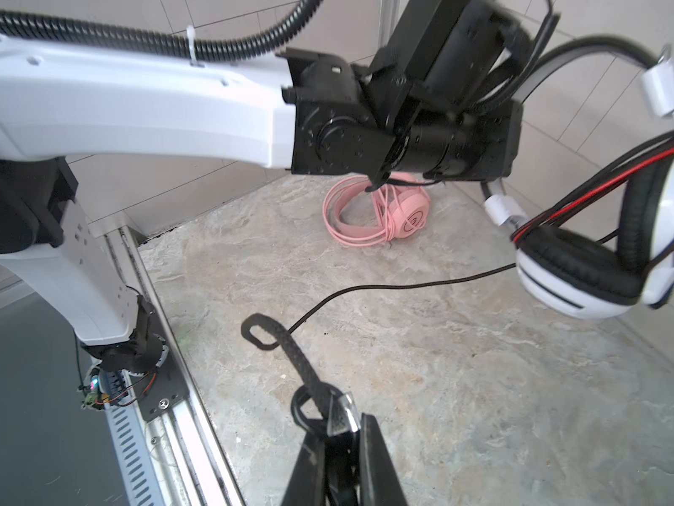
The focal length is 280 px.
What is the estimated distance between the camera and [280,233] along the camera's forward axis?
26.01 inches

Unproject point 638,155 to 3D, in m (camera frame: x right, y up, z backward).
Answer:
(0.236, 0.070, -0.222)

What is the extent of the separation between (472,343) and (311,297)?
322 millimetres

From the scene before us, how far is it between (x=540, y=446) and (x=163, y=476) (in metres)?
0.587

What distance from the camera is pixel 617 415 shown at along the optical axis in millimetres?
455

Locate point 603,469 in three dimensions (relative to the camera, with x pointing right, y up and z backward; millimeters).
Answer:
(419, -316, -414)

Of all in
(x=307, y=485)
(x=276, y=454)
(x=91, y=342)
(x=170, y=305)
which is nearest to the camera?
(x=307, y=485)

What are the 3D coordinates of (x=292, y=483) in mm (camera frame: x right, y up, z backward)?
(-10, -51, -64)

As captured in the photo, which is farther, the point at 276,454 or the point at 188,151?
the point at 276,454

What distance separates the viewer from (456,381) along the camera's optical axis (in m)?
0.485

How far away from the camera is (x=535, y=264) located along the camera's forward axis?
25.9cm

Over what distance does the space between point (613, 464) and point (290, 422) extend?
519mm

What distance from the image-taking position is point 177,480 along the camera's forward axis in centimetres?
40.5

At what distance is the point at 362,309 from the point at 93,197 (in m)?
0.583

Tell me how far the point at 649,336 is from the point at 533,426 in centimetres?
32.1

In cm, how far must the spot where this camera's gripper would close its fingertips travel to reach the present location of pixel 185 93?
18.0

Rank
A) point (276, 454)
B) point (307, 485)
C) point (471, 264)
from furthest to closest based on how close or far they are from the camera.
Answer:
point (471, 264) > point (276, 454) > point (307, 485)

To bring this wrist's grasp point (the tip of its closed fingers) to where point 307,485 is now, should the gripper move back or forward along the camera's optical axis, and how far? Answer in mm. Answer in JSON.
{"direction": "back", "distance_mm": 28}

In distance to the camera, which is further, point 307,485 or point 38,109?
point 38,109

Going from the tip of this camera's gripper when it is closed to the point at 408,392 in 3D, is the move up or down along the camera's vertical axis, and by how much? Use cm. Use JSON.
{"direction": "down", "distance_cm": 17.1}

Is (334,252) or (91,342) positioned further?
(334,252)

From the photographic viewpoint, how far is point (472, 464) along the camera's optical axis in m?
0.418

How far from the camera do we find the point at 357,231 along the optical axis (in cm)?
61.7

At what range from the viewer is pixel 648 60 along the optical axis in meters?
0.220

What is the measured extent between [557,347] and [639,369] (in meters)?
0.143

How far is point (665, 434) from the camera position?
44.0 centimetres

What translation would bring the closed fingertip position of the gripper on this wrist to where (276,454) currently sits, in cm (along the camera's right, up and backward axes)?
(-9.4, -23.8, -33.6)
